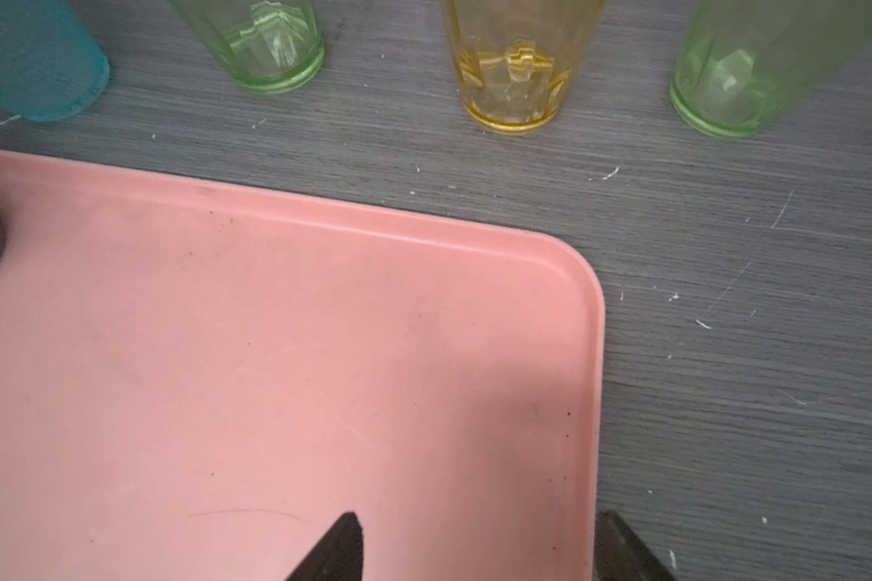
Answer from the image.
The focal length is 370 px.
Would the centre of the photo get closer to the short green faceted tumbler seen at (x=768, y=38) if the short green faceted tumbler seen at (x=768, y=38) were nudged slightly leftward?
yes
Is the short green faceted tumbler seen at (x=768, y=38) lost if only the left half of the frame is kept?
yes
